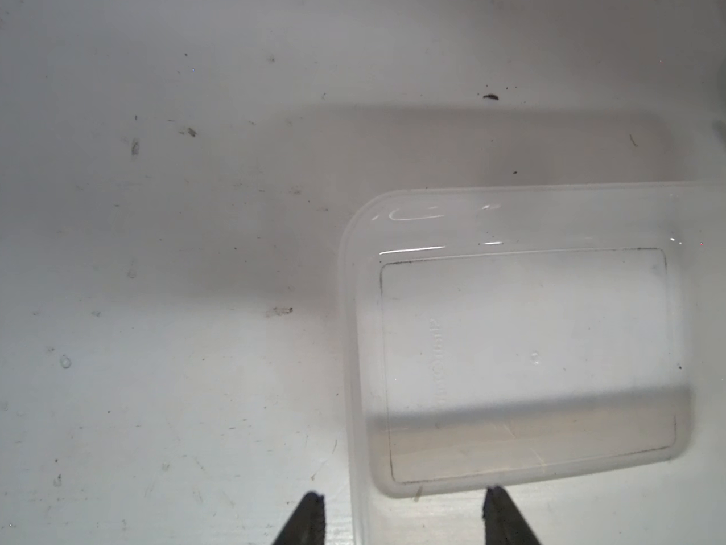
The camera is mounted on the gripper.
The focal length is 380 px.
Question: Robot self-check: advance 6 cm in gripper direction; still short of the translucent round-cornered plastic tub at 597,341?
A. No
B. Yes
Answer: B

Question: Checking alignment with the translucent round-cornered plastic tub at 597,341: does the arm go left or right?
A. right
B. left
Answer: A

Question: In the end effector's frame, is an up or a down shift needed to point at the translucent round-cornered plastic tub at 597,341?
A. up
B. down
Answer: B

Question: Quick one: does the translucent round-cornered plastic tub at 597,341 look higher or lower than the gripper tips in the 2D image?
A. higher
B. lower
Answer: A

